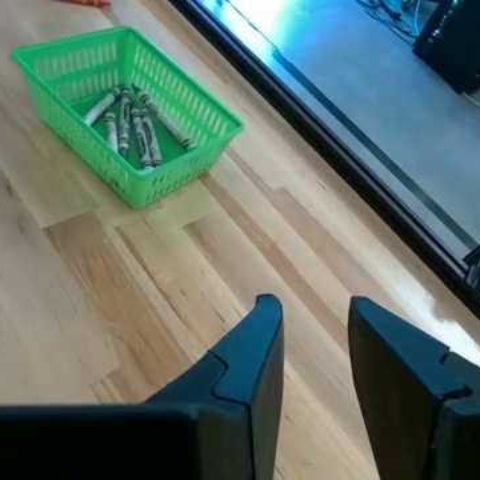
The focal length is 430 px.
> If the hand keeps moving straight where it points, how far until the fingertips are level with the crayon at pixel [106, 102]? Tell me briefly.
31.3 cm ahead.
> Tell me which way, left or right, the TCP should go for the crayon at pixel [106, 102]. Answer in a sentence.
I'd say left.
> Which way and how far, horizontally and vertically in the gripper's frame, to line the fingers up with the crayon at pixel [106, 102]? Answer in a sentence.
The gripper should go 17.0 cm to the left and 3.6 cm up.
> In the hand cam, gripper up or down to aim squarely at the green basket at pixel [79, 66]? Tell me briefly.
Up from the camera's view.
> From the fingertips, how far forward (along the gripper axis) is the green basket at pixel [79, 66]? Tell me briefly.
Still 29.9 cm.
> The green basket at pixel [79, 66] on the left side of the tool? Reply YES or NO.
YES.
